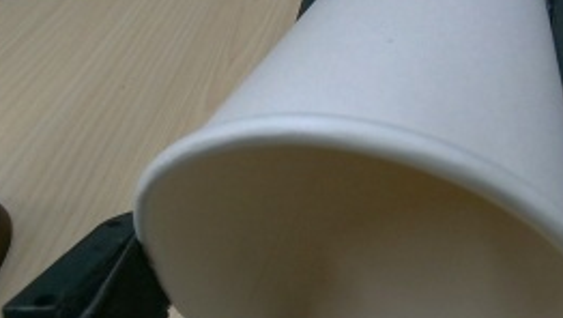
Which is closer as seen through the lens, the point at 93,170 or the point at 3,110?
the point at 93,170

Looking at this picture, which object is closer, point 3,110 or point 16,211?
point 16,211

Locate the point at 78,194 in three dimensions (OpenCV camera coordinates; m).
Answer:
(-0.107, 0.019, 0.255)

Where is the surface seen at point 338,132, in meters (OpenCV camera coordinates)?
(0.006, -0.003, 0.048)

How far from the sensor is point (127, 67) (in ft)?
1.149

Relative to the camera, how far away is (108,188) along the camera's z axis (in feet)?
0.830

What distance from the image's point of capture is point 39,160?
289mm

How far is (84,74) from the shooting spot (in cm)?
35.8

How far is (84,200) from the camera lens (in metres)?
0.250

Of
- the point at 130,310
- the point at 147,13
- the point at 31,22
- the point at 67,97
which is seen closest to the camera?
the point at 130,310

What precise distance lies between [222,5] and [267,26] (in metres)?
0.065

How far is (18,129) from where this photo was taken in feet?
1.054

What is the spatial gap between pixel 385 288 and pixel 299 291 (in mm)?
18

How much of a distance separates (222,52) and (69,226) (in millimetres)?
158

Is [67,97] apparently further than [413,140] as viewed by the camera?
Yes

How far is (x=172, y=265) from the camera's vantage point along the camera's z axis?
8.3cm

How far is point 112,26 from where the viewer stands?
0.413m

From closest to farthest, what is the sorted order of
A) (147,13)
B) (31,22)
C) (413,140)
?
1. (413,140)
2. (147,13)
3. (31,22)

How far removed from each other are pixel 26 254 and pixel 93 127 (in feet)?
0.315

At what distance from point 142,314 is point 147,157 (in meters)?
0.193

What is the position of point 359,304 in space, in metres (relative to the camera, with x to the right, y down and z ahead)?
(0.017, 0.031, 0.096)

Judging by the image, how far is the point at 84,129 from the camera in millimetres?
302

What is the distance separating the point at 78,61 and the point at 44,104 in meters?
0.053
